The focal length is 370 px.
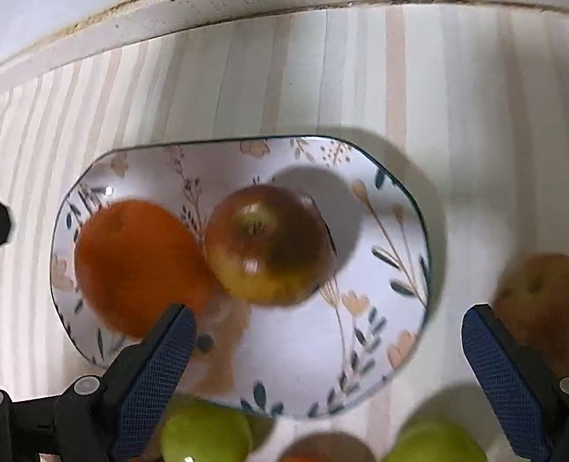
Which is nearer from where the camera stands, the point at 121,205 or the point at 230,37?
the point at 121,205

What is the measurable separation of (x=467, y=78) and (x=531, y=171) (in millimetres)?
73

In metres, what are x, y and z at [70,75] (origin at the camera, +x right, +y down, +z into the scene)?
(-0.239, -0.162, 0.332)

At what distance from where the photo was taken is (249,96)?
0.251 m

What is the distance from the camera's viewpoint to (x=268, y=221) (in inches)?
6.51

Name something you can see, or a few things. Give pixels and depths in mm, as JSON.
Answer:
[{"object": "red apple", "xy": [270, 241], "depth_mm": 164}, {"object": "green apple", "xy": [207, 443], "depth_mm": 180}, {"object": "floral plate", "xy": [379, 340], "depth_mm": 185}, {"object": "striped cloth", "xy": [542, 135], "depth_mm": 184}, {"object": "yellowish apple", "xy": [554, 310], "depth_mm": 124}]

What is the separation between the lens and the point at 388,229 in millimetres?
192

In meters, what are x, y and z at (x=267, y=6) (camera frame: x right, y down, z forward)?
(-0.017, -0.173, 0.252)

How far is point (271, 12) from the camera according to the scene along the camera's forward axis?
0.260 metres

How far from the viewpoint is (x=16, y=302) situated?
31.1 centimetres

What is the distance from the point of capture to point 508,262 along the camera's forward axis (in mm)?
183

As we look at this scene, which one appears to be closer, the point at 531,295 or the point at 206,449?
the point at 531,295

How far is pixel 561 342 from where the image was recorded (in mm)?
119

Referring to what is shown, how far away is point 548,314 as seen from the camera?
125 millimetres

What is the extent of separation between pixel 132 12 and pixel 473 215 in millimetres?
306

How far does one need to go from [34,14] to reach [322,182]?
332 mm

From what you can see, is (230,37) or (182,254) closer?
(182,254)

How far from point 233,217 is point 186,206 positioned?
87 mm
